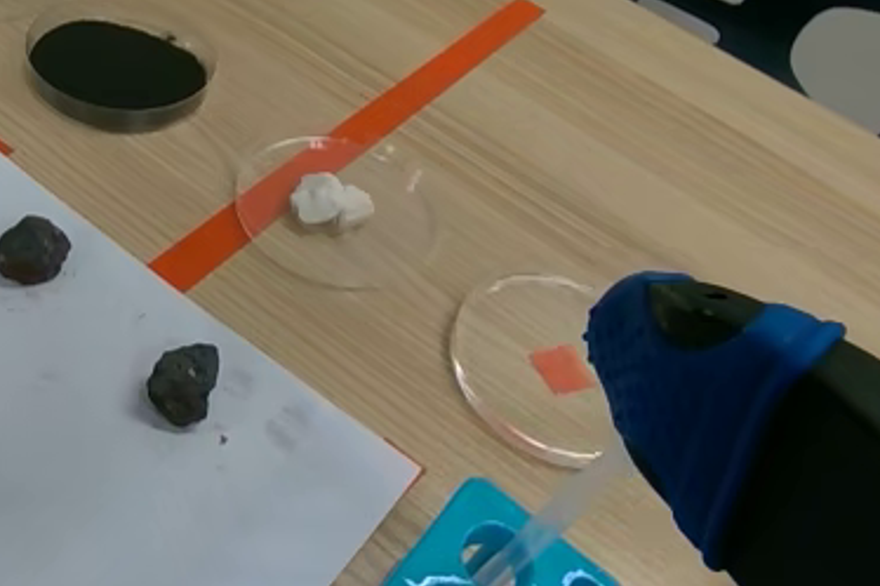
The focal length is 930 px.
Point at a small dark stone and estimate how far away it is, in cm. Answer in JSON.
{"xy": [36, 248], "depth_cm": 34.0}
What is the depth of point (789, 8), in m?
1.052
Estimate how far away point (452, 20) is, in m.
0.525
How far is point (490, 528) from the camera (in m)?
0.283
